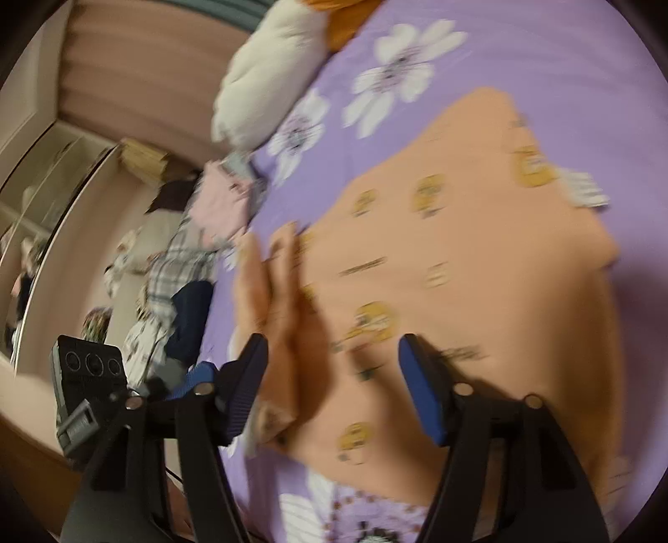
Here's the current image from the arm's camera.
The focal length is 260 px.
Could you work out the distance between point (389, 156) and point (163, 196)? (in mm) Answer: 1689 millimetres
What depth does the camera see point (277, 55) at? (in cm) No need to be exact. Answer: 37 centimetres
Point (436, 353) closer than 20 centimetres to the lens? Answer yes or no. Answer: yes
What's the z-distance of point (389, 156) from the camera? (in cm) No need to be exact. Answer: 22 centimetres
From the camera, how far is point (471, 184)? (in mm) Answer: 125 millimetres
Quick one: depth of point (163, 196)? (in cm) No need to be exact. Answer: 136 centimetres
